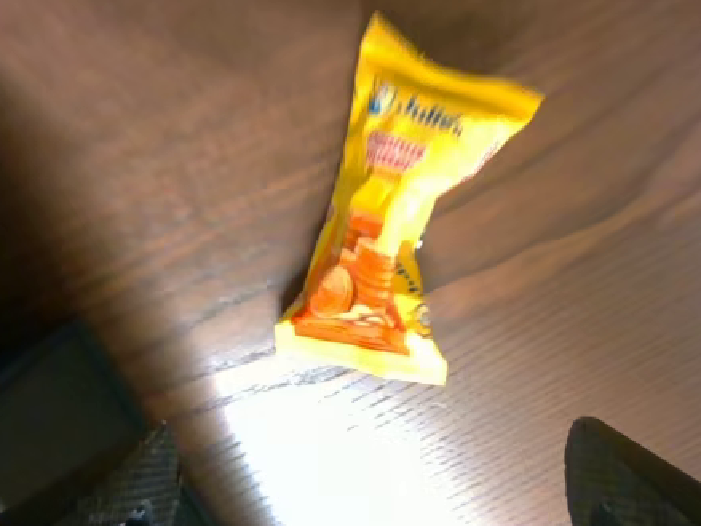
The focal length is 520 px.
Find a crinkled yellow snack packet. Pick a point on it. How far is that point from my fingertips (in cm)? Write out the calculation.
Where the fingertips would meet: pixel (363, 460), depth ≈ 9.5 cm
Crinkled yellow snack packet: pixel (438, 117), depth ≈ 16.5 cm
Forward = object depth - fingertip depth = 16.5 - 9.5 = 7.0 cm
Right of the fingertips ≈ 2.4 cm
Down from the fingertips ≈ -8.3 cm
Total distance = sqrt(forward^2 + right^2 + down^2) = sqrt(7.0^2 + 2.4^2 + (-8.3)^2) = 11.1 cm
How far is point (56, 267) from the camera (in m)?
0.194
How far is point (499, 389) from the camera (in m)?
0.228
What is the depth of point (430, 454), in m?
0.231
